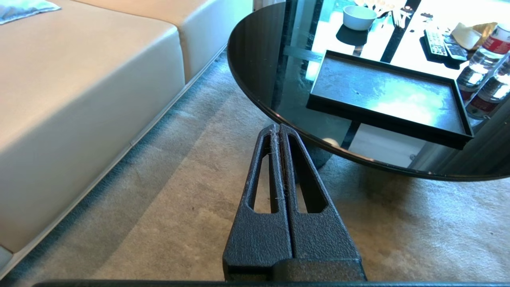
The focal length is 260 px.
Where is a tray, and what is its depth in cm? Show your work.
Pixel: (393, 98)
Opposite edges: (317, 76), (466, 117)
Size in the image = sqrt((466 - 317)^2 + (117 - 76)^2) = 155 px
Real size ≈ 35.9 cm
Depth = focal length * real size / size in the image = 260 * 35.9 / 155 = 60.2 cm
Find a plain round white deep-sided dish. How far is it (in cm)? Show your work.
Pixel: (360, 16)
Opposite edges: (343, 18), (375, 18)
Size in the image = 375 - 343 = 32 px
Real size ≈ 10.9 cm
Depth = focal length * real size / size in the image = 260 * 10.9 / 32 = 88.6 cm
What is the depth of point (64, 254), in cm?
76.1
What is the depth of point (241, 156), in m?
1.07
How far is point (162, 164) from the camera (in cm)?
101.8
